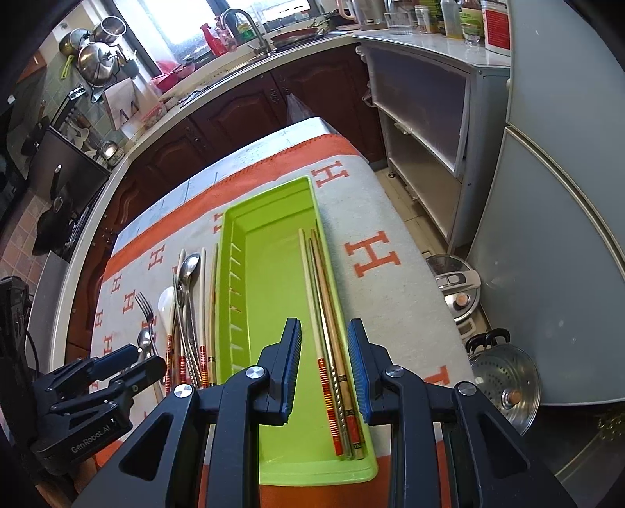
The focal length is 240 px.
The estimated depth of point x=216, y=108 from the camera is 0.73 meters.
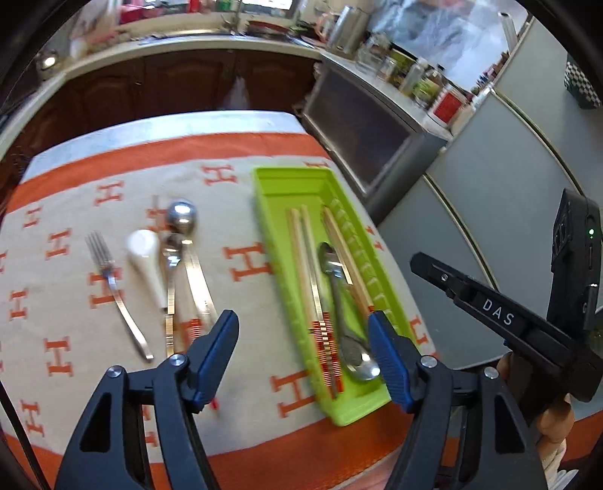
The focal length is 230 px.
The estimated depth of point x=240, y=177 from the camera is 0.32 meters.
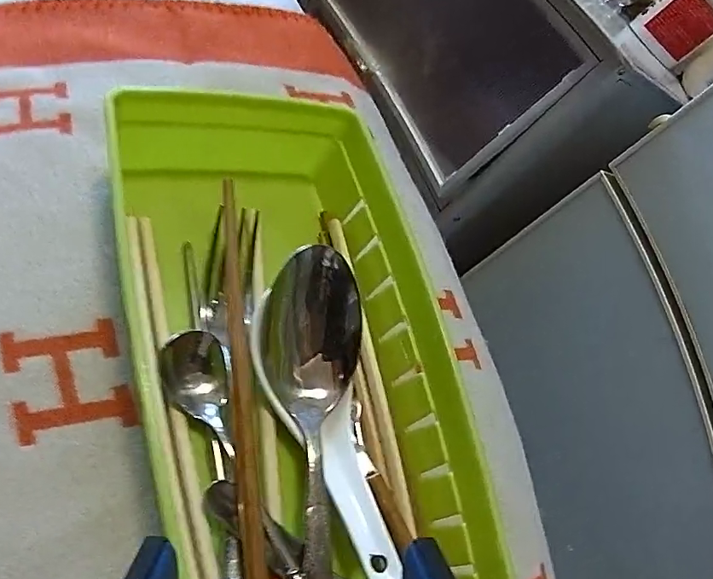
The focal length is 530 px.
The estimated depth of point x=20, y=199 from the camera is 0.19 meters.
